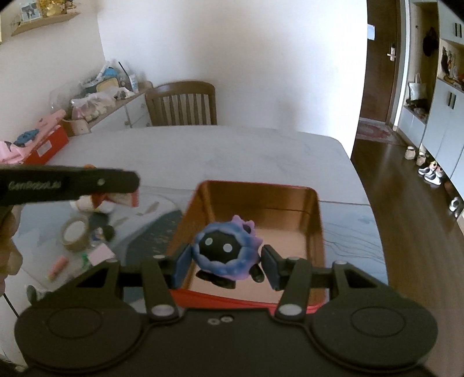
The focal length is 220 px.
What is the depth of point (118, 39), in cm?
97.5
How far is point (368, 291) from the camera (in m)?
0.058
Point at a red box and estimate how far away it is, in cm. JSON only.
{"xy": [57, 139], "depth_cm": 68.4}
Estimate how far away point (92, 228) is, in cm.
36.4
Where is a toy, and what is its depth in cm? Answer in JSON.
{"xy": [226, 254], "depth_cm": 13.2}
